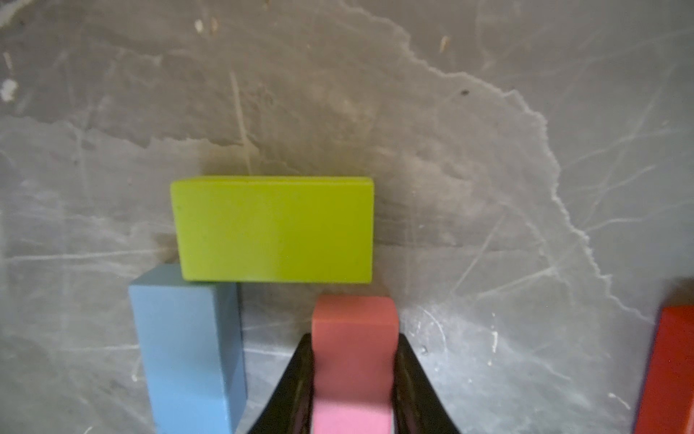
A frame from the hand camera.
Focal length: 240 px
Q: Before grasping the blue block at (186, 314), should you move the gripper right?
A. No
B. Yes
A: A
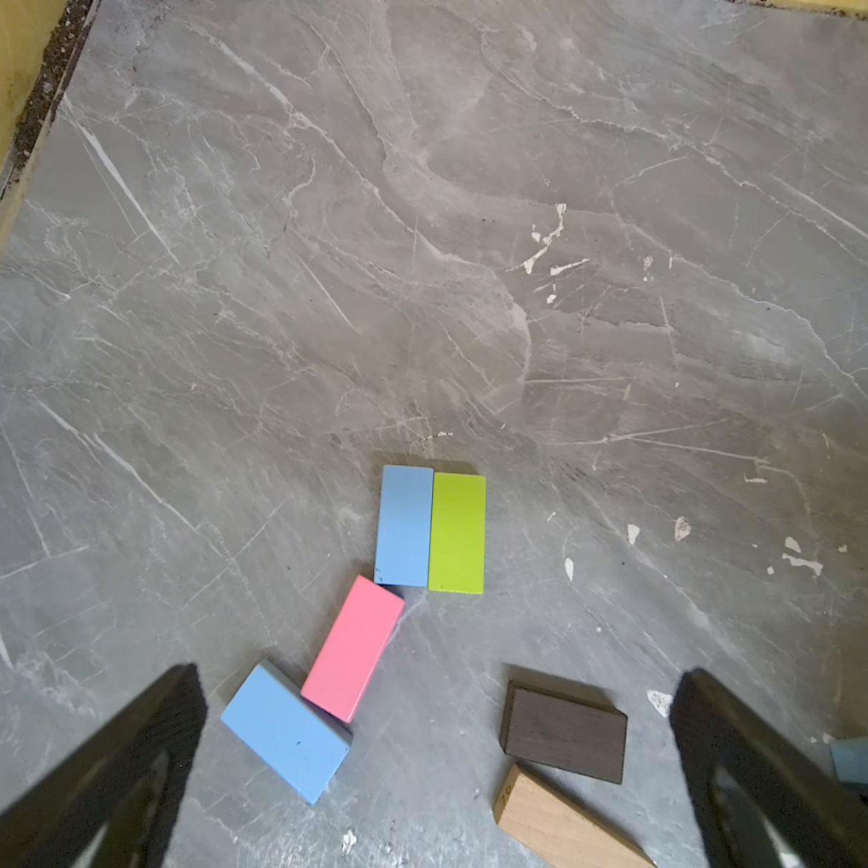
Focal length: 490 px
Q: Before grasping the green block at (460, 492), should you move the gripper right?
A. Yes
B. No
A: A
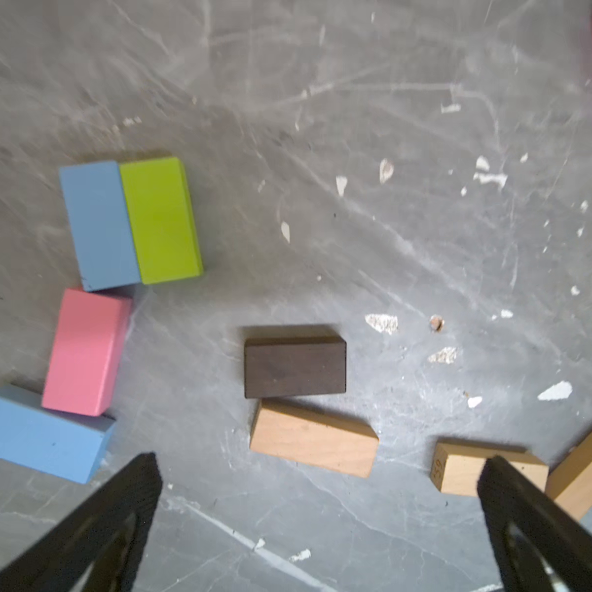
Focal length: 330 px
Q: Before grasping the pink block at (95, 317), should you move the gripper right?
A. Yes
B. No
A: B
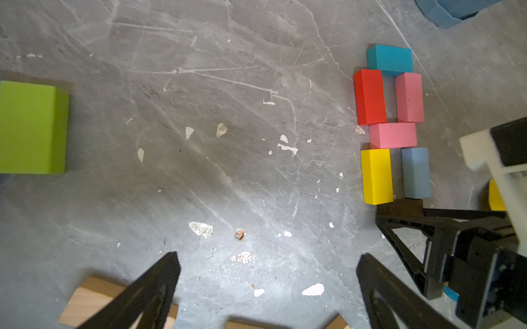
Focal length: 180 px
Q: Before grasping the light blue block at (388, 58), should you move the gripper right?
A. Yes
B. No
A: A
